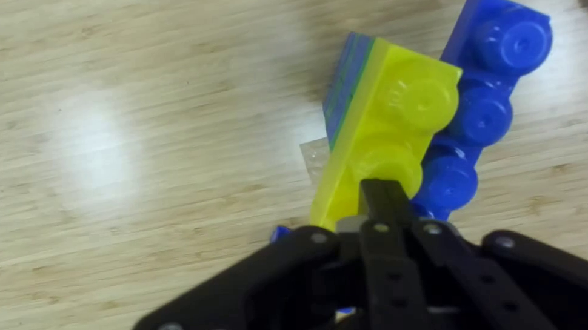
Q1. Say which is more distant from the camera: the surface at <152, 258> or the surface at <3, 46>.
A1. The surface at <152, 258> is further.

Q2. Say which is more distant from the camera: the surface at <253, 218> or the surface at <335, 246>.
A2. The surface at <253, 218> is further.

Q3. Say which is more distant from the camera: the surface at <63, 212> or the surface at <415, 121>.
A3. The surface at <63, 212> is further.

